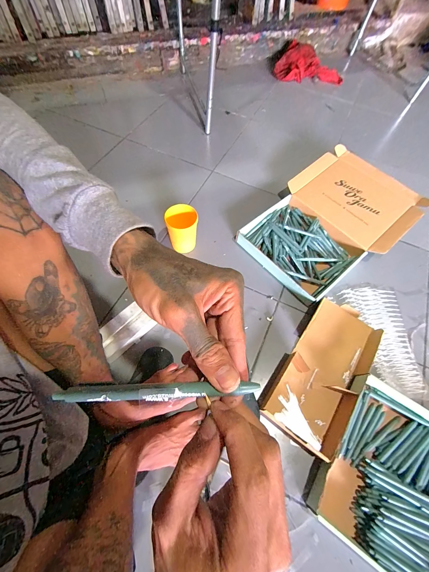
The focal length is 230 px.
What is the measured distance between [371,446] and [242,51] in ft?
5.468

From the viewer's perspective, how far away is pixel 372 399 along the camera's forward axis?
0.547 meters

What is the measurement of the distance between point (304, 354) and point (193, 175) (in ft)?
2.348

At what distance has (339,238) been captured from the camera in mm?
722

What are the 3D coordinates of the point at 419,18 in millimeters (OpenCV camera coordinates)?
(1093, -1423, 1226)

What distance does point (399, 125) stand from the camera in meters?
1.114

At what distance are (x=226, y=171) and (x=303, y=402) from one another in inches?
31.14

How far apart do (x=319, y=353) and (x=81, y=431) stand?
0.537m

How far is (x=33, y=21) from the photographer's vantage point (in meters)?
0.980

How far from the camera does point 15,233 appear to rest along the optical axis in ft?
0.706

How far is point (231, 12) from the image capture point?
1.183 meters

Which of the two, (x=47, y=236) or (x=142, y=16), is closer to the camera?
(x=47, y=236)

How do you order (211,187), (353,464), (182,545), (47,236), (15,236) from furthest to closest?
(211,187)
(353,464)
(47,236)
(15,236)
(182,545)

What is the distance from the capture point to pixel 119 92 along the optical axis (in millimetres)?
1186

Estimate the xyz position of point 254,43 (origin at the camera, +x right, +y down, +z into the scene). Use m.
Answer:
(0.198, -1.212, 1.150)

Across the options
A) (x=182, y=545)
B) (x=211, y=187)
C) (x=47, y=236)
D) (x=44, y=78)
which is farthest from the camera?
(x=44, y=78)

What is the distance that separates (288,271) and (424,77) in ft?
3.948

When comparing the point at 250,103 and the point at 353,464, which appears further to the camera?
the point at 250,103

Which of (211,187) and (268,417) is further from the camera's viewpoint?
(211,187)

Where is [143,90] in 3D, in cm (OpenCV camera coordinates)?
(-35.7, -98.9, 116.5)

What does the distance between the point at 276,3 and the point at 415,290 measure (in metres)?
1.441

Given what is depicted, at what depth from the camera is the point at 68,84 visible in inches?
42.31

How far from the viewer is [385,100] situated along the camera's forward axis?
112.9 cm
